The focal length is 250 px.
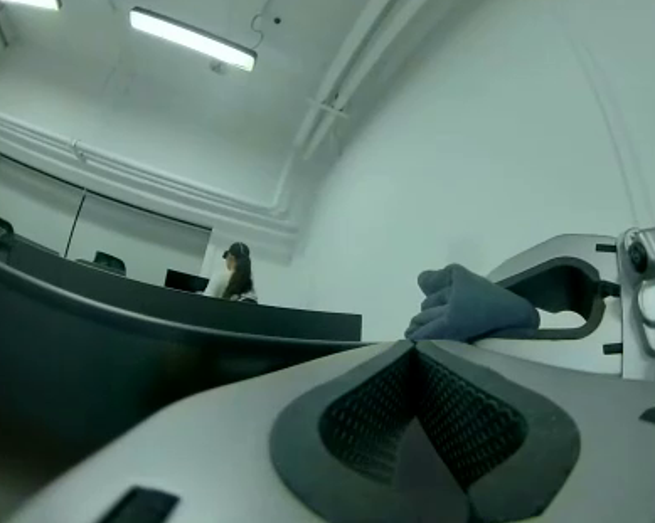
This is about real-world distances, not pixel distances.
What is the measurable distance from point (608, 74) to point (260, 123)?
3275 mm

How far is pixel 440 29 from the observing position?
1.18 meters

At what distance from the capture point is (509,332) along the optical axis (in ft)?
0.46

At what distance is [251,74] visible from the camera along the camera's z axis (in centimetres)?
240.5

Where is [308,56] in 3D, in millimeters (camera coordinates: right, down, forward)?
(-313, -1974, 2078)

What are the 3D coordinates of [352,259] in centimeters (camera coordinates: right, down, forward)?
(15.8, -0.9, 163.8)

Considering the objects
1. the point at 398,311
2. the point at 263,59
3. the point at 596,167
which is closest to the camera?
the point at 596,167

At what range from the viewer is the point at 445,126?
966 mm

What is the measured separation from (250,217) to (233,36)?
193.1 cm

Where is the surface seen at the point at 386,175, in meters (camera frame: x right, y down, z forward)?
(0.339, -0.518, 1.444)

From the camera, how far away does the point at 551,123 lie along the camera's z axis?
0.45m

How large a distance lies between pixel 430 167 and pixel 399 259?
455mm

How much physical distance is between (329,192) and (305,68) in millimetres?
1336

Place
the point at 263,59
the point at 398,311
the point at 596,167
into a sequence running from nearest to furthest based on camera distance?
the point at 596,167 < the point at 398,311 < the point at 263,59

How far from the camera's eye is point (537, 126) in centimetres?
49.5

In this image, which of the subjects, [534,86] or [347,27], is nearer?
[534,86]

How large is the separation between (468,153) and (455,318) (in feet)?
2.96

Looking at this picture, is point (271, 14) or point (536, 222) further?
point (271, 14)

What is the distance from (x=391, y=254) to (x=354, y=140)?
1.59 m

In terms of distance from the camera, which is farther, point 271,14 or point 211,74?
point 211,74

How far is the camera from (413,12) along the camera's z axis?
0.98 metres

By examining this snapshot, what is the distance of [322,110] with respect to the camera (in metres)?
2.18

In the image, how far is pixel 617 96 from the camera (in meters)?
0.26
